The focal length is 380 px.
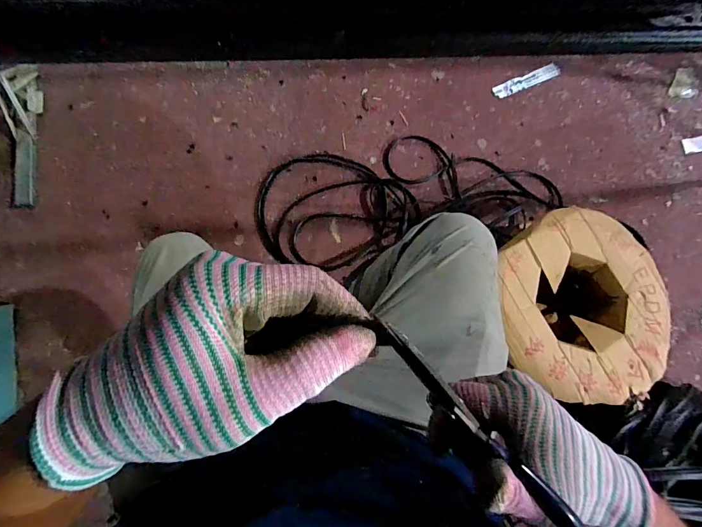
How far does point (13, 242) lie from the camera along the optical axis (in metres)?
1.006

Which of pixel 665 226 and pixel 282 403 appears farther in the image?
pixel 665 226

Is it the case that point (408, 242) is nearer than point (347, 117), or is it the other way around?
point (408, 242)

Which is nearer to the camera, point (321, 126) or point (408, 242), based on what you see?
point (408, 242)

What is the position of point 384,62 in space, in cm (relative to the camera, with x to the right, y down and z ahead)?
(9.9, -60.3, 113.0)

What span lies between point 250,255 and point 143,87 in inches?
23.41

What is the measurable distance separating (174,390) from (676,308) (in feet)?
4.749

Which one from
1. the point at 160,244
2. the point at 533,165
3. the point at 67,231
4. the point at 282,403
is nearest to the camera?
the point at 282,403

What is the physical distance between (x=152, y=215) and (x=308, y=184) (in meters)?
0.434

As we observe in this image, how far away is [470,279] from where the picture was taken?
1.740ft

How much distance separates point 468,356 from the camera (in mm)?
475

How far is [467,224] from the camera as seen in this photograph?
58.6cm

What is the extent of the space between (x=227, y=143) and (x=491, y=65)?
0.831m

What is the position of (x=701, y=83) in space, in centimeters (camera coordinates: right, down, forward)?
(116.2, -59.5, 126.2)

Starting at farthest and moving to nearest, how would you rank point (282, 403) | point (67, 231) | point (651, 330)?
1. point (67, 231)
2. point (651, 330)
3. point (282, 403)

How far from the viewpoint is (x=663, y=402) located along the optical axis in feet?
3.053

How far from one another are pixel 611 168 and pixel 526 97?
343mm

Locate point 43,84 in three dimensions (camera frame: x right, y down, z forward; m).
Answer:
(-0.867, -0.505, 1.053)

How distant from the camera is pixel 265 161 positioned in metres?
1.055

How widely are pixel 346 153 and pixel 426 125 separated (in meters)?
0.259

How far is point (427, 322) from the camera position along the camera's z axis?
0.502m

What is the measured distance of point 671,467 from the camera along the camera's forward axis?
0.913 meters

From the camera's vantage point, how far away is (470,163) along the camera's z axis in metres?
1.129
